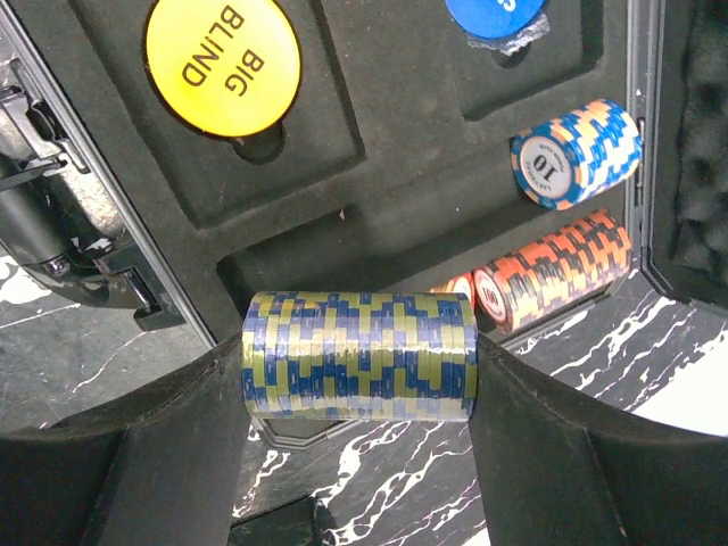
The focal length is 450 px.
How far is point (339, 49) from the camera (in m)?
0.144
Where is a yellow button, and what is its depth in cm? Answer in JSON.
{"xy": [223, 57], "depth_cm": 14.5}
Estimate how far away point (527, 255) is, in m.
0.200
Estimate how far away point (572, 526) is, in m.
0.068
